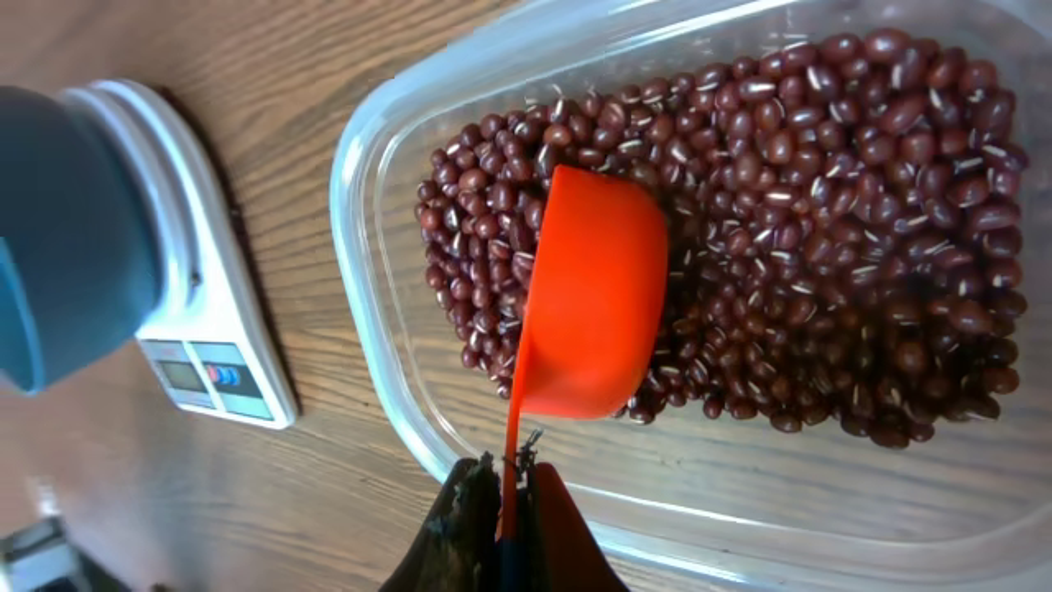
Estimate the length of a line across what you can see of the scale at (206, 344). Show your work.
Actual size ≈ 21.4 cm
Edge pixels: (117, 81), (233, 420)
Apparent size = √((233 - 117)² + (420 - 81)²) = 358 px
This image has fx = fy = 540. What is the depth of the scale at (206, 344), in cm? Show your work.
Distance from the camera = focal length × actual size / apparent size = 540 × 21.4 / 358 = 32.3 cm
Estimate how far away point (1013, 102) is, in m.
0.092
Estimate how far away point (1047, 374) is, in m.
0.128
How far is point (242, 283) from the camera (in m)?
0.303
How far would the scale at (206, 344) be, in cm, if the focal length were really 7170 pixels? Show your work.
Distance from the camera = focal length × actual size / apparent size = 7170 × 21.4 / 358 = 428.6 cm
